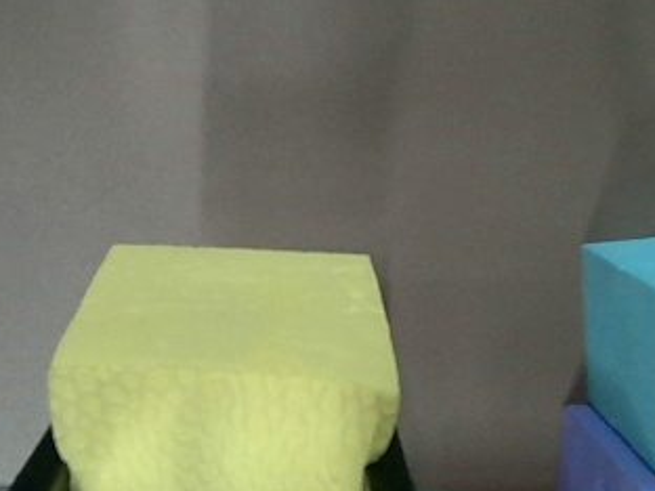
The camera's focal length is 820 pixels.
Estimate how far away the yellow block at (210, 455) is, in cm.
14.0
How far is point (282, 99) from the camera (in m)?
0.271
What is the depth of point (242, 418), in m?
0.132
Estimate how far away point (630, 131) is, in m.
0.278
